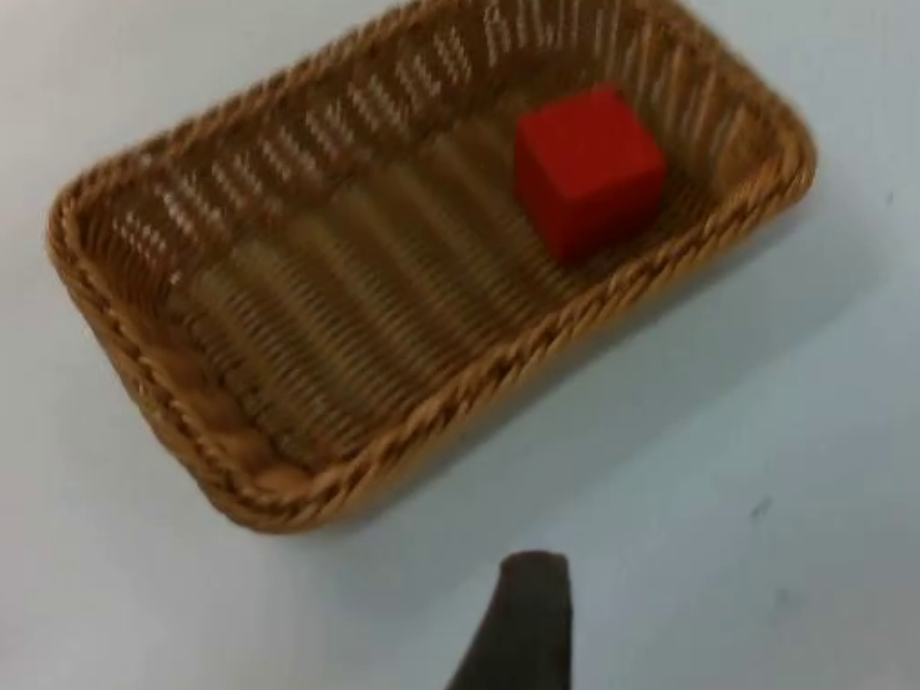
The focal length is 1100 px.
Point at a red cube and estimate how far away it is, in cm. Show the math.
Location: (589, 169)
Edges: (557, 102), (620, 239)
Apparent size = √((620 − 557)² + (239 − 102)²) = 151 px
Actual size ≈ 6.7 cm
Distance from the camera = focal length × actual size ÷ apparent size = 1100 × 6.7 ÷ 151 = 48.8 cm
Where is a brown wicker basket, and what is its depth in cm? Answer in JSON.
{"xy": [299, 73], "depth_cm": 50.0}
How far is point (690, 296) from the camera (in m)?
0.513
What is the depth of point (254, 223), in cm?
51.5
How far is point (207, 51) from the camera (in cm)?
59.8
